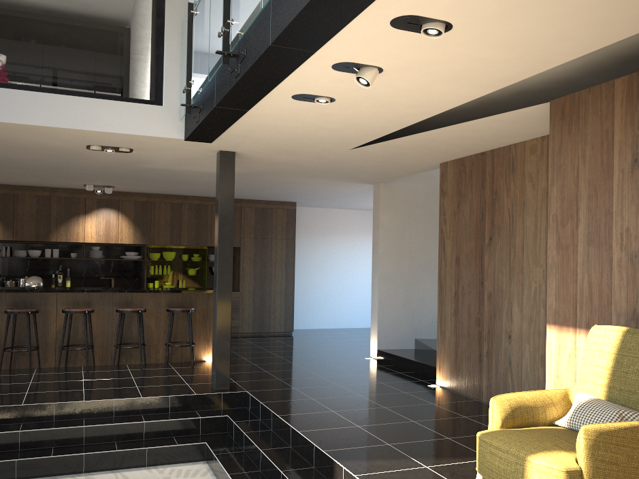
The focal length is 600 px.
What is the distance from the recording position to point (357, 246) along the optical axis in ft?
45.2

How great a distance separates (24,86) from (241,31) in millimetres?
3001

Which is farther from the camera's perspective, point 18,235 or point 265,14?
point 18,235

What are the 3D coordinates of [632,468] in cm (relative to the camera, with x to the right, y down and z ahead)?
(155, 114, 297)

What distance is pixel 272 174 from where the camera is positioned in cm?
858

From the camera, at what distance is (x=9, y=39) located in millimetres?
25831

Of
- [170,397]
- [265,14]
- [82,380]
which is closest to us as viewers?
[265,14]

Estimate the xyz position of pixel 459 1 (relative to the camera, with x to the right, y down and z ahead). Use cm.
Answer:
(66, -113, 289)

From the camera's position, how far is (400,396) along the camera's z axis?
21.7 ft

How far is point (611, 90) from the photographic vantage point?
403 cm

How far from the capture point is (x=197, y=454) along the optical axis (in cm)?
591

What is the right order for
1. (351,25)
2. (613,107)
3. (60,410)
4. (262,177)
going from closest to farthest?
1. (351,25)
2. (613,107)
3. (60,410)
4. (262,177)

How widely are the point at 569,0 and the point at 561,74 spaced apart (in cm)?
223

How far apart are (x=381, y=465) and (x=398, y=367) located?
4290 millimetres

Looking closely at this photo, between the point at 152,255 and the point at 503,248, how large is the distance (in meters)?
7.44

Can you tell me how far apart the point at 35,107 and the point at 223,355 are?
318cm

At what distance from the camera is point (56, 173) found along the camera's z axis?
8.88 metres

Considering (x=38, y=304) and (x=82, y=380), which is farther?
(x=38, y=304)

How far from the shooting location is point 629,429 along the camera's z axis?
298cm

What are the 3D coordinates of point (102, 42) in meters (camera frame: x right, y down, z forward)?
(-9.15, -8.30, 25.62)

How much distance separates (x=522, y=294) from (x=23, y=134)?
207 inches

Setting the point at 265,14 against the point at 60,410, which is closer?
the point at 265,14

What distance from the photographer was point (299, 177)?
29.1 feet
